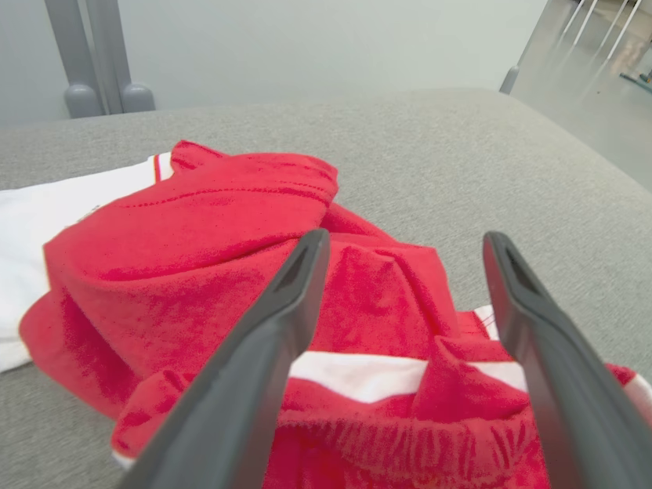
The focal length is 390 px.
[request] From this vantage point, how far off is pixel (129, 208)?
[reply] 16.9 cm
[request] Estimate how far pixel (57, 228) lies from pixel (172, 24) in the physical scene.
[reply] 45.3 cm
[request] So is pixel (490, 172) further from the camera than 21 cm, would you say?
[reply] yes
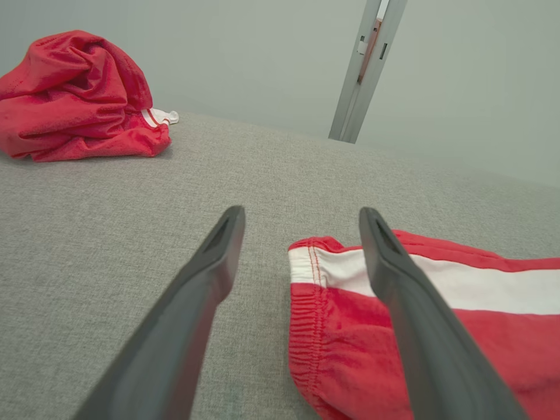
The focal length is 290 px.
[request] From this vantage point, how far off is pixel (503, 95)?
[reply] 69.6 cm
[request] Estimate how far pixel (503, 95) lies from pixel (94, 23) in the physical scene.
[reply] 101.5 cm
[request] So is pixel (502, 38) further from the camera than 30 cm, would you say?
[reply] yes
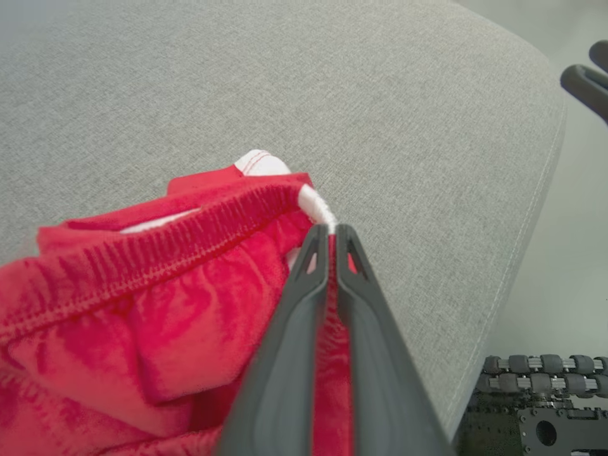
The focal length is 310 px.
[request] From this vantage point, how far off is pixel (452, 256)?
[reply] 20.0 cm
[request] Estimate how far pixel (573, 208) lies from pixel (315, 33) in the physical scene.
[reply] 67.7 cm
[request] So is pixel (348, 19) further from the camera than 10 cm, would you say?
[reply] yes
